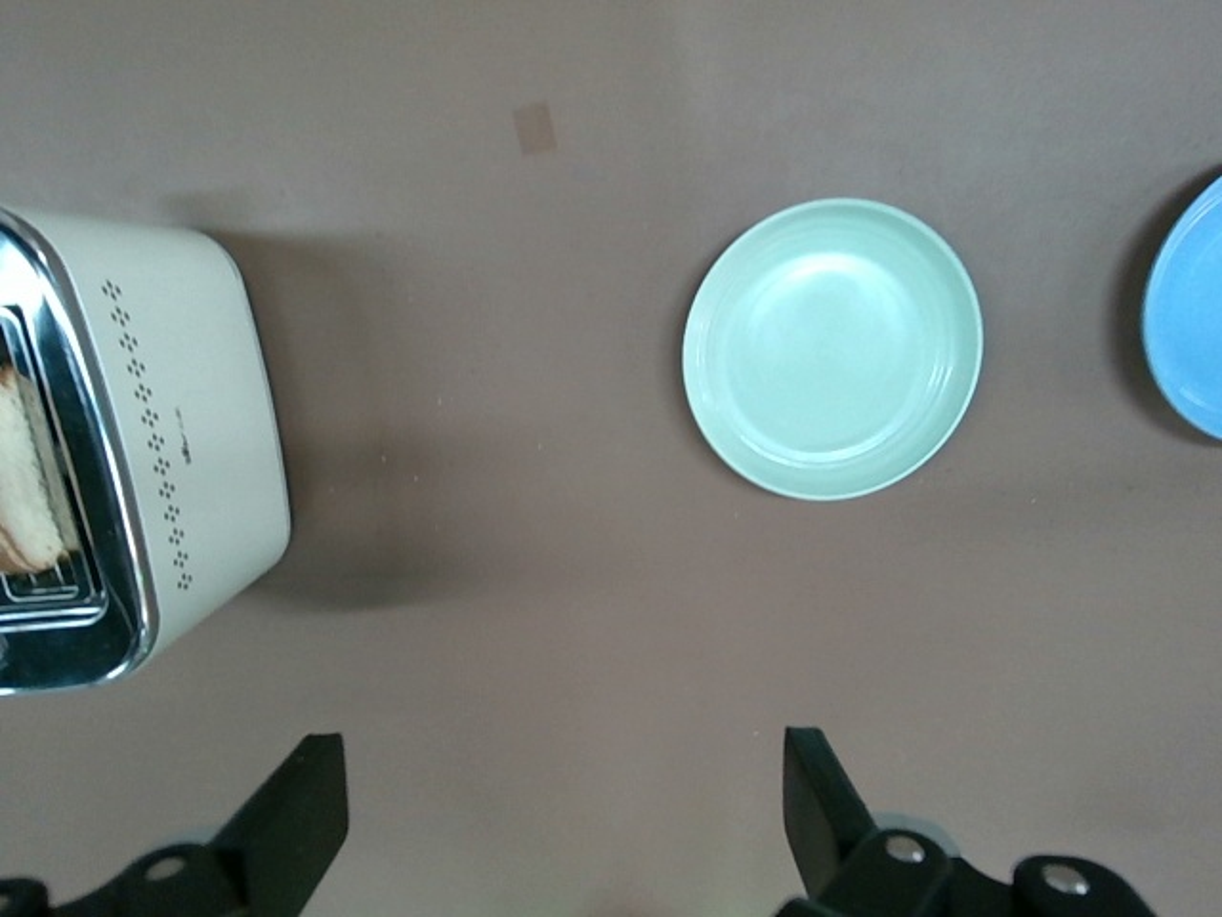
<question>If a curtain were drawn across the photo starting from the right edge, would the toaster be hidden before the centre is?</question>
<answer>no</answer>
<question>If one sentence says the mint-green plate at (833, 342) is not left of centre and another says the mint-green plate at (833, 342) is not right of centre, which sentence is wrong, the first or the second?</question>
<answer>the second</answer>
<question>Suppose a fan blew on the mint-green plate at (833, 342) from the side that faces away from the centre of the picture. Which way would it get pushed, right or left?</question>
<answer>left</answer>
